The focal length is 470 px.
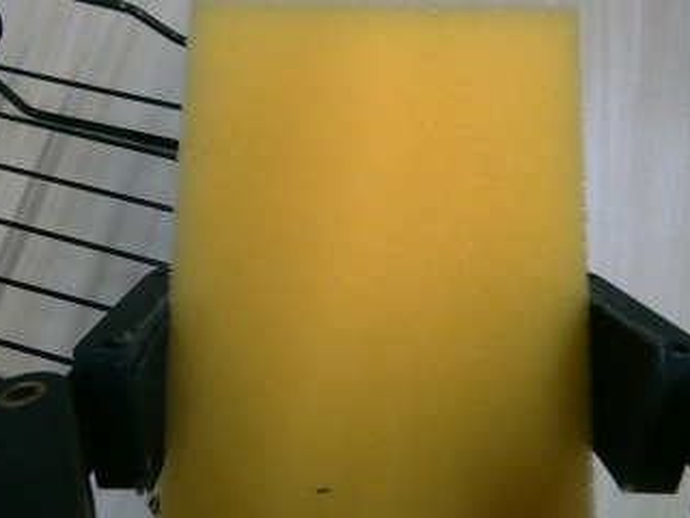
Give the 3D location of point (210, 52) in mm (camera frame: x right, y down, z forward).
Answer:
(-21, -33, 73)

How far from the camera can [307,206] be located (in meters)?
0.071

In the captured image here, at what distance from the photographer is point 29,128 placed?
0.187 m

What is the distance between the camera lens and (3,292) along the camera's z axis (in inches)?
6.71

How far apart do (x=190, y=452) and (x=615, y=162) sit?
193 millimetres

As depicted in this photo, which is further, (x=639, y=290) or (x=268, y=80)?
(x=639, y=290)

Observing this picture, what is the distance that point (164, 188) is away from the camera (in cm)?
18.3

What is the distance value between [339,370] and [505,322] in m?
0.027

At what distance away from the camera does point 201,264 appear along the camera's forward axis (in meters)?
0.072

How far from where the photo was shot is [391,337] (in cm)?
7.1

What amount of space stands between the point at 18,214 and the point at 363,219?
17.0 centimetres

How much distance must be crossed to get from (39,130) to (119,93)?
3.6 cm

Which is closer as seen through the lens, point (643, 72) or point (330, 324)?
point (330, 324)

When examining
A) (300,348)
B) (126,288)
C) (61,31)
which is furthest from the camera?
(61,31)

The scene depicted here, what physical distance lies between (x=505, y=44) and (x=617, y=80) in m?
0.161

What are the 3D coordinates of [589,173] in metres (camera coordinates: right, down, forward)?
(0.098, -0.034, 0.191)

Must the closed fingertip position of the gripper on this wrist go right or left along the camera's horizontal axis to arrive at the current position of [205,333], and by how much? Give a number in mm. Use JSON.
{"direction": "left", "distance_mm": 26}

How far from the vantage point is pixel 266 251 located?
0.071 metres

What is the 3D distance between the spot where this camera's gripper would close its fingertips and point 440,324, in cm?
4.3

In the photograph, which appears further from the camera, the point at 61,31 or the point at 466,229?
the point at 61,31

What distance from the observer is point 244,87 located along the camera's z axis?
7.2cm

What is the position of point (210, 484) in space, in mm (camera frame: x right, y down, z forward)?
(-21, 35, 71)

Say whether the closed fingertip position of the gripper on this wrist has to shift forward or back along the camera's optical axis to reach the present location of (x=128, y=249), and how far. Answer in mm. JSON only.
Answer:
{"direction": "forward", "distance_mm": 63}

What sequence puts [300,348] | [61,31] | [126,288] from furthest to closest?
1. [61,31]
2. [126,288]
3. [300,348]

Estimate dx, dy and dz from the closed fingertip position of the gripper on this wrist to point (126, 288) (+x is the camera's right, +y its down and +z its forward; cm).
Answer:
(-8.7, 0.3, 5.9)

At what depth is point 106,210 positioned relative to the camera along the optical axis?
0.180 m

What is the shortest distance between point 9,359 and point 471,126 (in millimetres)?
179
